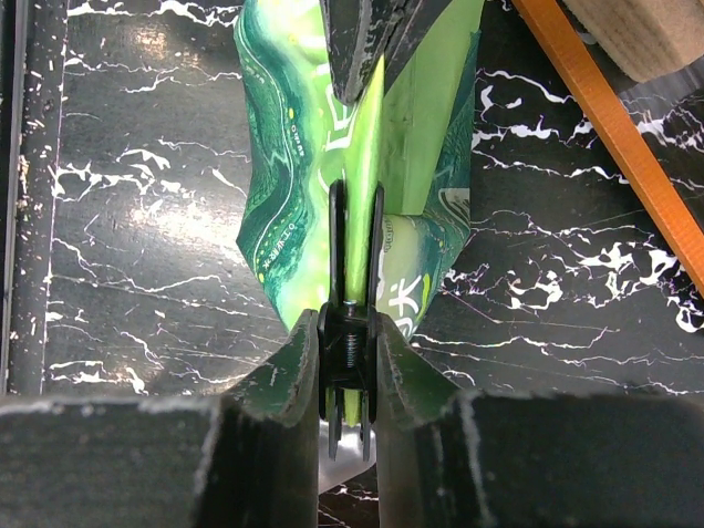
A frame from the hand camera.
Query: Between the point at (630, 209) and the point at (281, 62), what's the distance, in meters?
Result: 0.278 m or so.
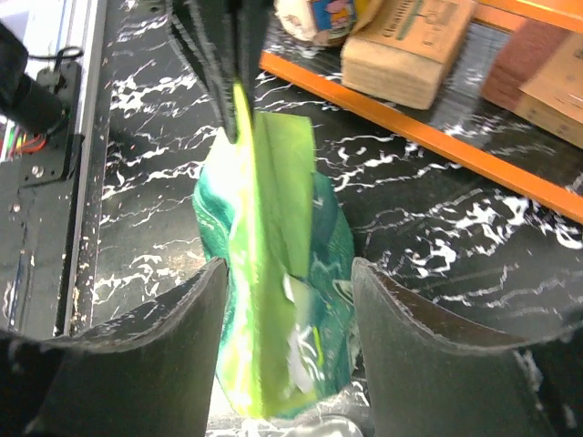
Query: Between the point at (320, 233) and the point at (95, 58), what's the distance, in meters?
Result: 0.493 m or so.
